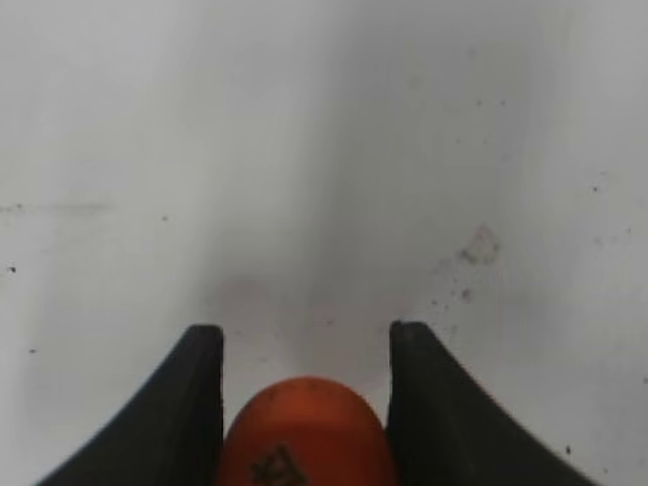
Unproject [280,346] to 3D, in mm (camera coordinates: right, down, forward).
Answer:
(-9, 21, 143)

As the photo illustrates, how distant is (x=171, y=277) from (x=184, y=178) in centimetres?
2.1

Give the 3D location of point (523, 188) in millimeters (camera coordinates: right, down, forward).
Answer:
(40, -11, 141)

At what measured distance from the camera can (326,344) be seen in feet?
0.467

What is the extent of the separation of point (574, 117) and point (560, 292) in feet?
0.115

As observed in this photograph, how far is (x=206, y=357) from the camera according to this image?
0.103 meters

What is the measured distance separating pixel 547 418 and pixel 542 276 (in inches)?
1.12

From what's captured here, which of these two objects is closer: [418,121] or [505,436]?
[505,436]

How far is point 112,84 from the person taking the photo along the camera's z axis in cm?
14.3

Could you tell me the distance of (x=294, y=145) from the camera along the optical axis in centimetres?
14.2

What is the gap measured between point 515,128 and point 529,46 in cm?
1.7

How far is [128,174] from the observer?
0.143m

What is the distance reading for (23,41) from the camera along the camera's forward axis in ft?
0.472

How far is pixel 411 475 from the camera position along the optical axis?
0.100 m

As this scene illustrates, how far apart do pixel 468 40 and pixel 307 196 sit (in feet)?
0.148

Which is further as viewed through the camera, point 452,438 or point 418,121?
point 418,121

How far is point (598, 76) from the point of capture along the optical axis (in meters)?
0.140

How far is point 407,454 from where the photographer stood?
0.102 metres

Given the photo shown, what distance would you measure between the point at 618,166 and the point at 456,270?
0.038m

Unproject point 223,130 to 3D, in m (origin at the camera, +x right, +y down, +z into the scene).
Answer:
(-0.021, -0.023, 0.143)

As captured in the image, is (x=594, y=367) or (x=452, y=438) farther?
(x=594, y=367)
